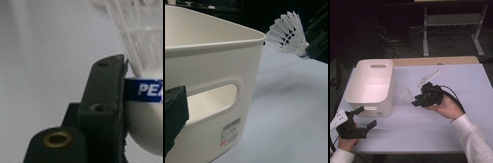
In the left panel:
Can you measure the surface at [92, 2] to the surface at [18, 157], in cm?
11.8 cm
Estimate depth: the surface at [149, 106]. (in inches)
3.1 in
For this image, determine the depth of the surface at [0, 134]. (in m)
0.244 m
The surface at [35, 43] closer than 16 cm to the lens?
no
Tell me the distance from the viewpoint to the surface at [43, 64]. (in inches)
10.1 in
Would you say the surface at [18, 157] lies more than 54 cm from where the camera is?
no
